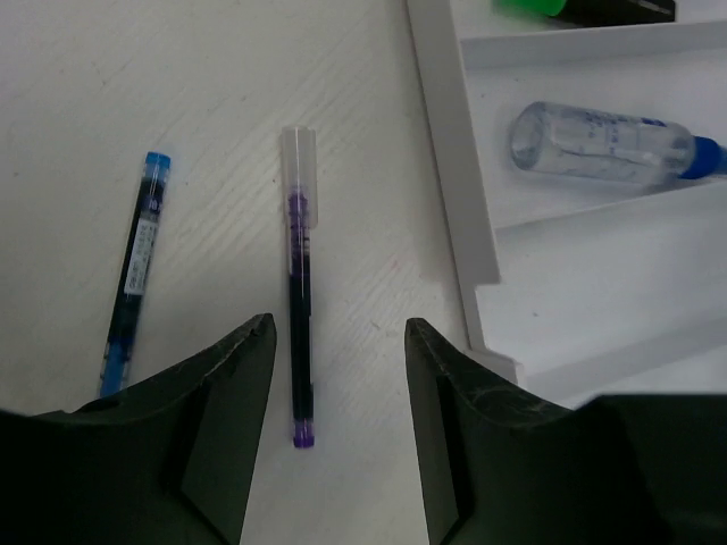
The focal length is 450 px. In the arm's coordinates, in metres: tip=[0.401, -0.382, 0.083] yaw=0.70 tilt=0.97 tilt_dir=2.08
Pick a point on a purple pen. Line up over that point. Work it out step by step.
Purple pen: at (300, 341)
Going straight down, the gripper lands at: (312, 321)
Gap right in the image ~ -0.005 m
Gap up in the image ~ -0.009 m
Image right, in the arm's axes = (cos(yaw), sin(yaw)) = (cos(0.70), sin(0.70)) = (0.765, 0.644)
Image up, in the arm's axes = (-sin(yaw), cos(yaw)) = (-0.644, 0.765)
Move = gap right * image right + gap up * image up = -0.005 * (0.765, 0.644) + (-0.009) * (-0.644, 0.765) = (0.002, -0.010) m
Goal = tip + move = (0.401, -0.382) + (0.002, -0.010) = (0.403, -0.392) m
Distance to move = sqrt(0.002**2 + (-0.010)**2) = 0.010 m
Lined up to begin with (within 0.02 m)? 0.010 < 0.02, so yes
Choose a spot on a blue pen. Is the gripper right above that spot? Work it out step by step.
Blue pen: at (134, 278)
Going straight down, the gripper lands at: (312, 321)
Gap right in the image ~ -0.072 m
Gap up in the image ~ 0.017 m
Image right, in the arm's axes = (cos(yaw), sin(yaw)) = (cos(0.70), sin(0.70)) = (0.765, 0.644)
Image up, in the arm's axes = (-sin(yaw), cos(yaw)) = (-0.644, 0.765)
Move = gap right * image right + gap up * image up = -0.072 * (0.765, 0.644) + 0.017 * (-0.644, 0.765) = (-0.066, -0.033) m
Goal = tip + move = (0.401, -0.382) + (-0.066, -0.033) = (0.335, -0.415) m
Distance to move = sqrt((-0.066)**2 + (-0.033)**2) = 0.074 m
Lined up (within 0.02 m)? 0.074 >= 0.02, so no
